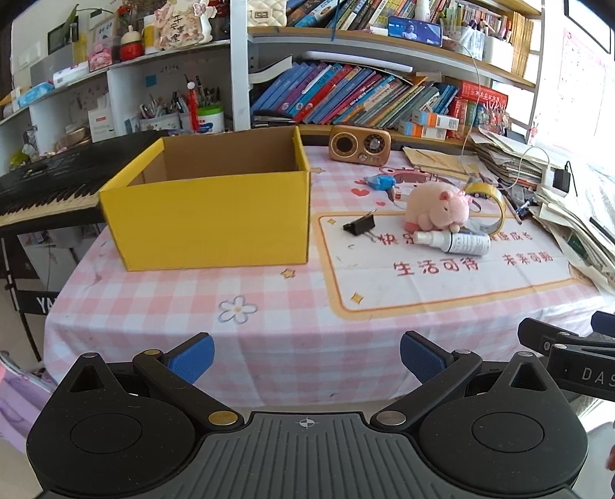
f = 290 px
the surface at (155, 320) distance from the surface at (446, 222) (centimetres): 36.9
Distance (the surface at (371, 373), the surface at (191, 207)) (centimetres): 27.7
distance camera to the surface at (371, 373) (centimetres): 32.2
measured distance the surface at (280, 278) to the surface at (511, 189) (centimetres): 65.4
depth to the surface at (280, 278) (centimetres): 32.4
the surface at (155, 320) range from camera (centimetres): 26.8
